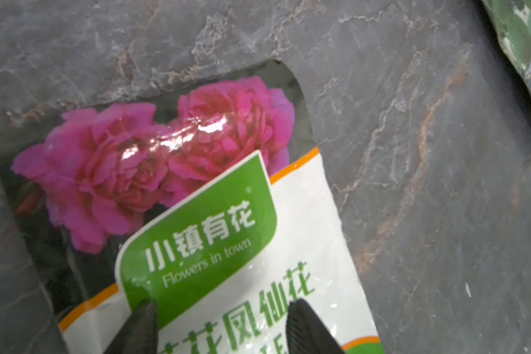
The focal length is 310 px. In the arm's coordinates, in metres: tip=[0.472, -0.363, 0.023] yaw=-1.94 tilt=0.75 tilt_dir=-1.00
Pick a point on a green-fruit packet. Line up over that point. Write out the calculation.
Green-fruit packet: at (520, 21)
Spot straight below the gripper: (209, 300)
Error right in the picture: about 0.273 m
Error up in the picture: about 0.148 m
Picture right, in the arm's axes = (cos(yaw), sin(yaw)) = (cos(-1.94), sin(-1.94)) = (-0.361, -0.933)
Picture up, in the arm's axes = (-sin(yaw), cos(yaw)) = (0.933, -0.361)
Move = error right * picture right + error up * picture up = 0.273 * (-0.361, -0.933) + 0.148 * (0.933, -0.361) = (0.040, -0.308) m
New position = tip + move = (0.472, -0.363) + (0.040, -0.308) = (0.512, -0.671) m
Length of the move = sqrt(0.040^2 + (-0.308)^2) = 0.311 m
Already lined up (within 0.02 m)? 0.311 >= 0.02, so no
